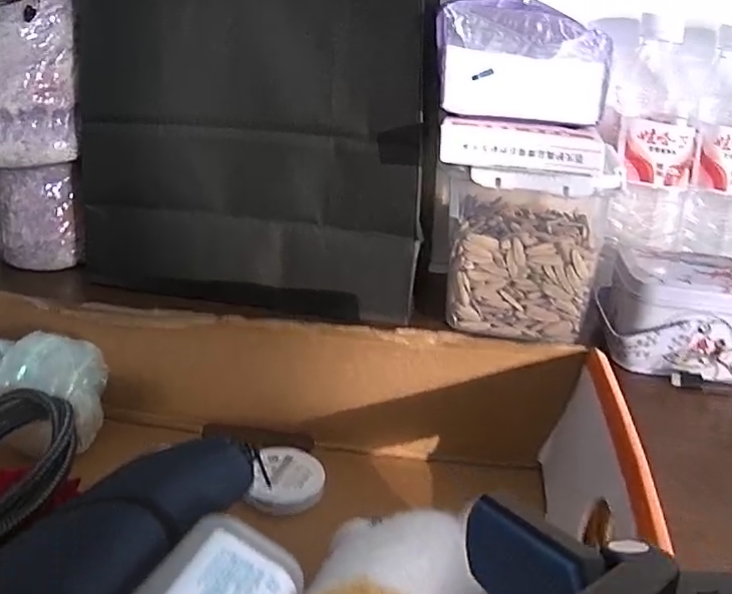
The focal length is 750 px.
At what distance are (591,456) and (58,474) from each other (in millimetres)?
220

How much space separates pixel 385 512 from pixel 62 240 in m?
0.380

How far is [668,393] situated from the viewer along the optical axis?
0.453 metres

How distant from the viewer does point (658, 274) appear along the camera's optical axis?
46.9cm

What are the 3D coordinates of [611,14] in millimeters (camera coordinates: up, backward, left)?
(209, -514, -191)

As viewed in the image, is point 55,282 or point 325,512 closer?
point 325,512

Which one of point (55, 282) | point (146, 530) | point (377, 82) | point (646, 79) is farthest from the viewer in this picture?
point (55, 282)

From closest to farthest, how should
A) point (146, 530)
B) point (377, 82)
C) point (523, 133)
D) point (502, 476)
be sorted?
point (146, 530), point (502, 476), point (523, 133), point (377, 82)

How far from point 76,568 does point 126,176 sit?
1.281 feet

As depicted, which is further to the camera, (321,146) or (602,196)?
(321,146)

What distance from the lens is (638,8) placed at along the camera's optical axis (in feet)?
1.669

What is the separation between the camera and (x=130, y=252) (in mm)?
549

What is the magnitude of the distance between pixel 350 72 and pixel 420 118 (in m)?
0.055

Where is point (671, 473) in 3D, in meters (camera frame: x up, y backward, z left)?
(-0.093, -0.377, -0.170)

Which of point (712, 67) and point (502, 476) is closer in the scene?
point (502, 476)

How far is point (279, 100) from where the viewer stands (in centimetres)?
48.8

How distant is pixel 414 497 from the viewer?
346 mm

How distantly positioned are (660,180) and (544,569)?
18.10 inches

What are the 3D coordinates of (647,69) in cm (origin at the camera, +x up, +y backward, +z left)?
(16.6, -50.8, -21.3)

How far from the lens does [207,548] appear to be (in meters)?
0.211

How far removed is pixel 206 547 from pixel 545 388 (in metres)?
0.197

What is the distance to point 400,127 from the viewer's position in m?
0.469

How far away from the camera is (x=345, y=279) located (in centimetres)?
51.8
